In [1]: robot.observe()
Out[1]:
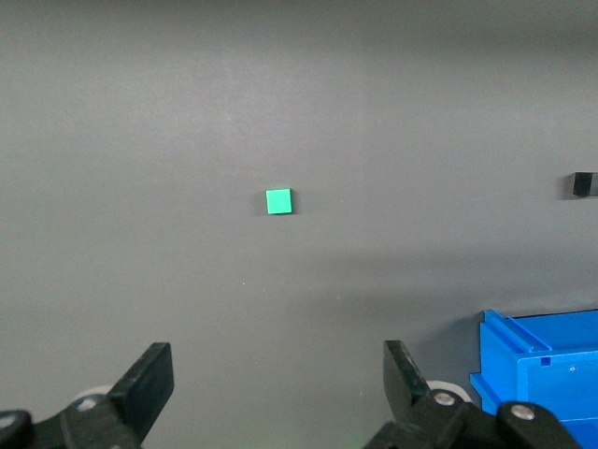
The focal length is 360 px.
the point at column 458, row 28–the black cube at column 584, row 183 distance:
308 millimeters
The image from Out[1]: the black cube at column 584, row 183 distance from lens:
557 millimeters
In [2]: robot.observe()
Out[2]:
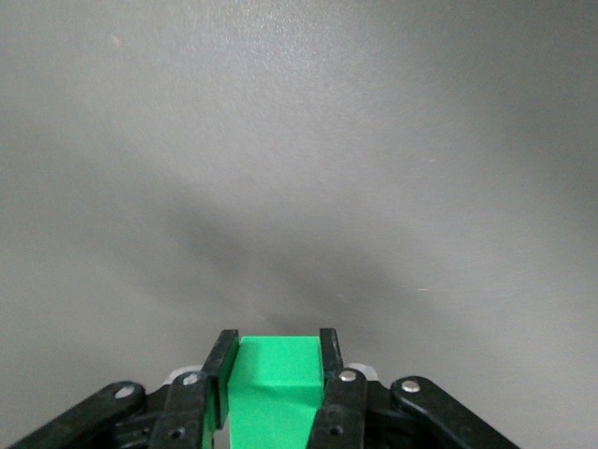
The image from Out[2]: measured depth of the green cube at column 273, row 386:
128 millimeters
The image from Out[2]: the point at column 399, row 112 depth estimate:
205 millimeters
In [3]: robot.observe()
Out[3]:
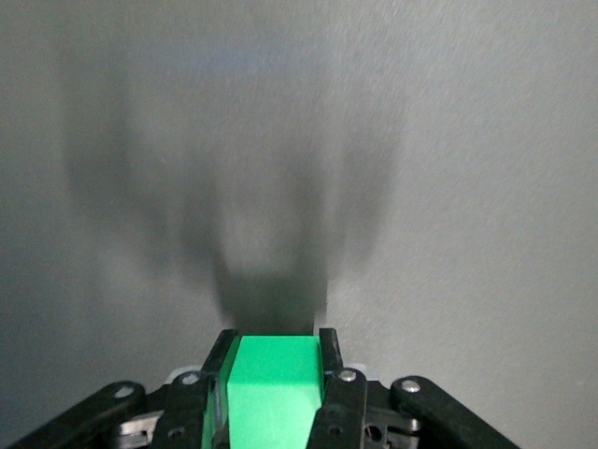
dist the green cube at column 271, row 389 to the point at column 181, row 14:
148 millimeters
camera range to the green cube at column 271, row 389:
129 millimeters
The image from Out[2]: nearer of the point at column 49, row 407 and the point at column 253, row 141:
the point at column 253, row 141
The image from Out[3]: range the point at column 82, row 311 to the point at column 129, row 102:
103 millimeters
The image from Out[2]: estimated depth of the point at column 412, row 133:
208 millimeters
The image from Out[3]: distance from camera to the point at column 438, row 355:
183 millimeters
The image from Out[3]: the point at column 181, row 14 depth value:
143 millimeters
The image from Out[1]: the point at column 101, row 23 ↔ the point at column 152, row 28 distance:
78 millimeters
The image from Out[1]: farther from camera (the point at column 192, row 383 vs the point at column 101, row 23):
the point at column 192, row 383
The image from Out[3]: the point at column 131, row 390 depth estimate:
110 millimeters
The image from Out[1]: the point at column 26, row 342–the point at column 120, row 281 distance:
210 millimeters
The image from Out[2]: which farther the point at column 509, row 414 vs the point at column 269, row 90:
the point at column 509, row 414
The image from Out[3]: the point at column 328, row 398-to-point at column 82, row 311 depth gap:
74 millimeters
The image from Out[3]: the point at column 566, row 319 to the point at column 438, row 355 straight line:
65 millimeters
